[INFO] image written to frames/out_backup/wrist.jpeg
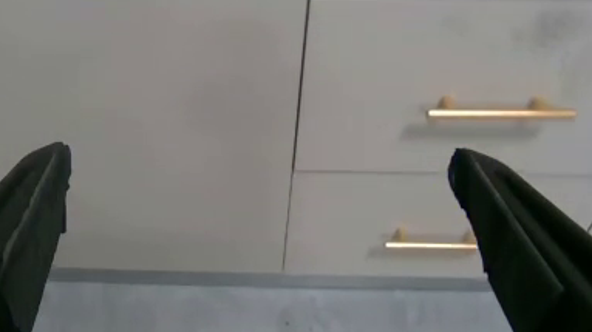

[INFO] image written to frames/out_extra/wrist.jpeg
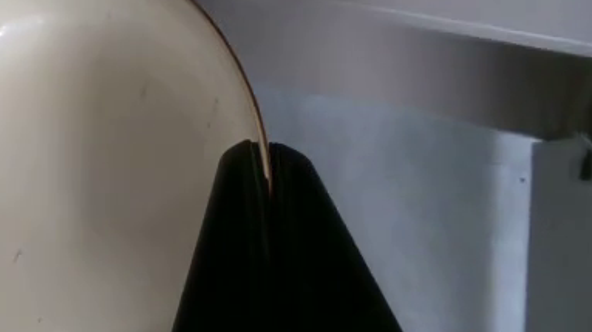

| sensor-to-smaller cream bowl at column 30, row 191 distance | 0.171 m |
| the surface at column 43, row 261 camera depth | 0.171 m |
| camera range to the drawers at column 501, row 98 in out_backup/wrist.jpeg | 0.509 m |
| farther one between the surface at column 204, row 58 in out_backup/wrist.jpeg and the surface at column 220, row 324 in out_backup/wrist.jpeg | The surface at column 220, row 324 in out_backup/wrist.jpeg |
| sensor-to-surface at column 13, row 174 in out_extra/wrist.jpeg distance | 0.171 m |
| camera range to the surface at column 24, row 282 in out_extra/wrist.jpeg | 0.169 m |
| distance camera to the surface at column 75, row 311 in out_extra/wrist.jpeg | 0.169 m |
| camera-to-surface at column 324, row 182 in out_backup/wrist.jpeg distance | 0.568 m |
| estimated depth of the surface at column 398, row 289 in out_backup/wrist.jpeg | 0.778 m |
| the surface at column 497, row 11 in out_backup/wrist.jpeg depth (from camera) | 0.448 m |
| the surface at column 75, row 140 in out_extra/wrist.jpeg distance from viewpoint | 0.169 m |
